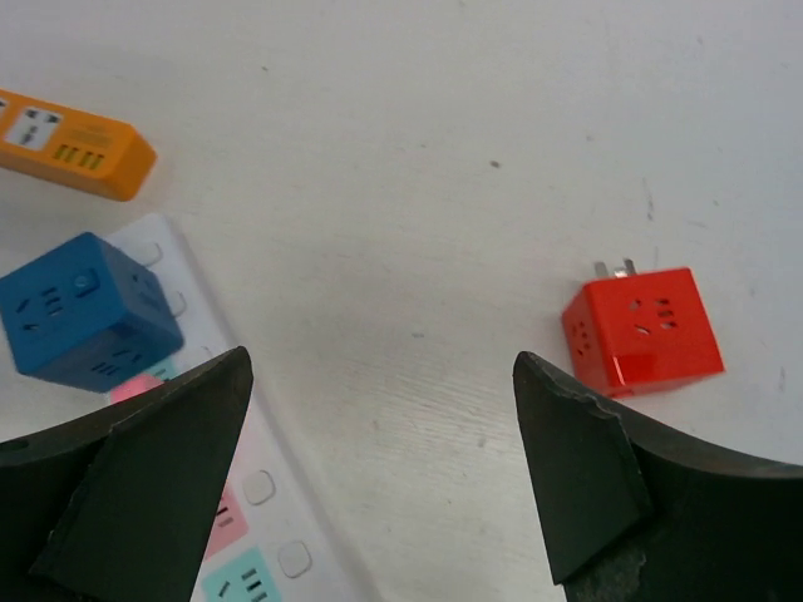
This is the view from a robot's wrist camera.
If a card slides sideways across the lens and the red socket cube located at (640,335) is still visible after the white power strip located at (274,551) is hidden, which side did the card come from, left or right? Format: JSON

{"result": "left"}

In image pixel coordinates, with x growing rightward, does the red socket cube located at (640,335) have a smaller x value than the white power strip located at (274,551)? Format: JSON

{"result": "no"}

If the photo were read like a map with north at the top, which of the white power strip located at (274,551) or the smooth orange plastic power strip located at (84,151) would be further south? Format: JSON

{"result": "the white power strip"}

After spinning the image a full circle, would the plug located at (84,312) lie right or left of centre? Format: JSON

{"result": "left"}

